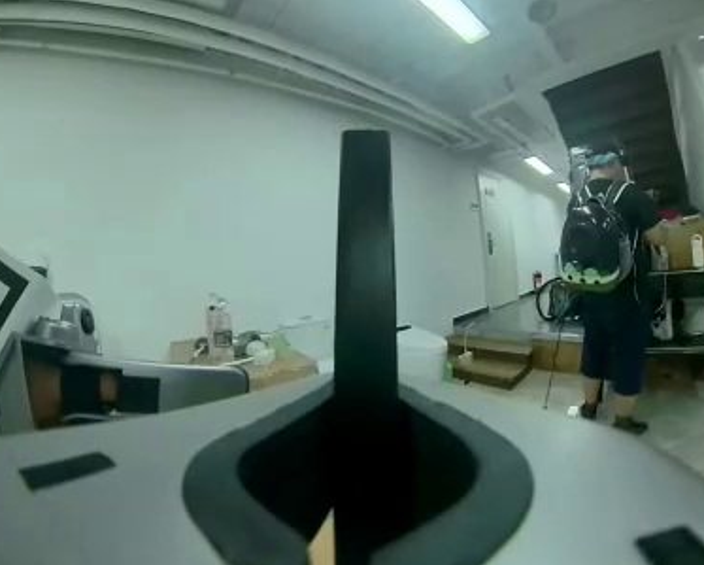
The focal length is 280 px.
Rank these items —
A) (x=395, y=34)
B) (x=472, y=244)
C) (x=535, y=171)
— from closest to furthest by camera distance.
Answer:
(x=395, y=34)
(x=472, y=244)
(x=535, y=171)

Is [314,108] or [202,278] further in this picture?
[314,108]

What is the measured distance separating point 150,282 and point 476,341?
9.022 feet

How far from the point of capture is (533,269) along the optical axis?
4735 mm

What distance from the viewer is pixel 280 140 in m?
1.907

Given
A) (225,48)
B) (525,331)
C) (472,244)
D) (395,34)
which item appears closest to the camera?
(225,48)

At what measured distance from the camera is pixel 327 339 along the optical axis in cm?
195.0

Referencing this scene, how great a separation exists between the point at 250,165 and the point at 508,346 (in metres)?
2.627

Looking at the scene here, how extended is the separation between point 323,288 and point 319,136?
3.999ft

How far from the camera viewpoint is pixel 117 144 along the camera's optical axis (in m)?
1.290

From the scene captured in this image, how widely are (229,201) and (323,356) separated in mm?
1200

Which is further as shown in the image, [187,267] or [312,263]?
[312,263]

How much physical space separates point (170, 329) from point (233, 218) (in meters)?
0.784

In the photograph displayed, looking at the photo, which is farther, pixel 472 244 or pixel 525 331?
pixel 472 244

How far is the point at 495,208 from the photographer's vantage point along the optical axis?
12.789 ft

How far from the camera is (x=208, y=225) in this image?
165.4cm

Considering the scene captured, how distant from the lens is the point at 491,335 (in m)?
2.749

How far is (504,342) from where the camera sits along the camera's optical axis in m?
2.523

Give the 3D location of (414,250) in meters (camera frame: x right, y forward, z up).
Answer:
(0.614, 2.753, 0.309)

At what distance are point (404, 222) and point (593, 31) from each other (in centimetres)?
244.0

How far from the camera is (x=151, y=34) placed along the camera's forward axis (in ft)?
4.031

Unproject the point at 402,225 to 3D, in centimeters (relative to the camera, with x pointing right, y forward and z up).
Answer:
(49.1, 266.6, 53.9)

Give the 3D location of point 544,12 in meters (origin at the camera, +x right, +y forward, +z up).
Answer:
(1.147, 1.009, 1.545)
